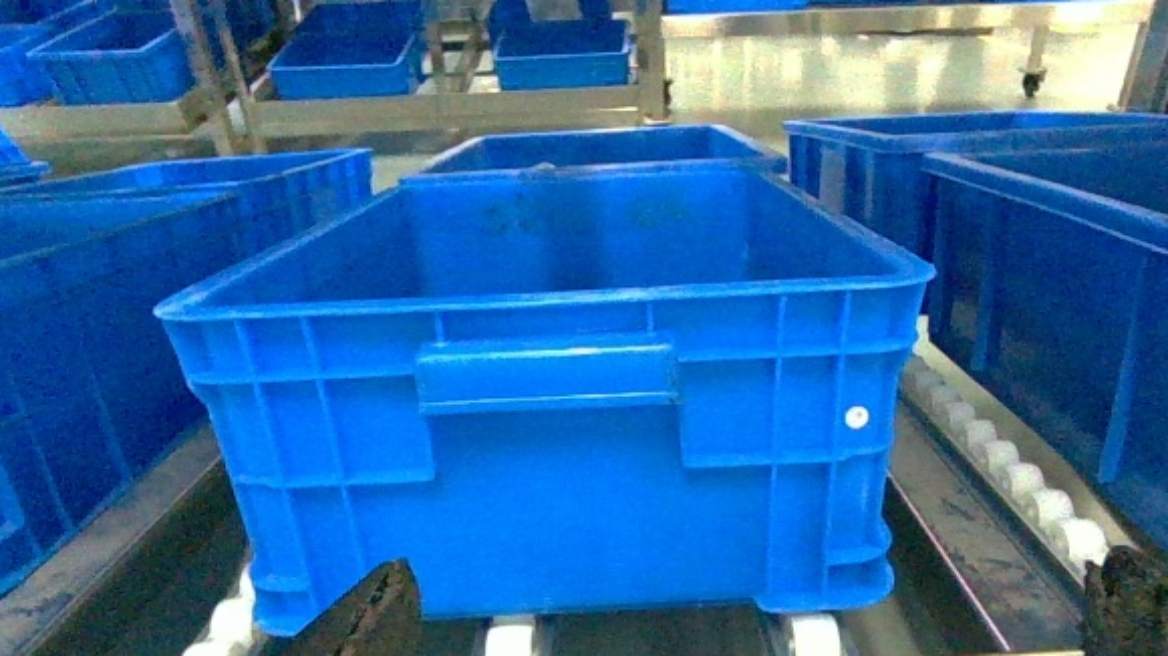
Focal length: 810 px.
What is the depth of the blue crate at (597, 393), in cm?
34.2
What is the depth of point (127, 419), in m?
0.54
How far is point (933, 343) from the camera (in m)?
0.75
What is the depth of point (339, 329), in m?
0.32
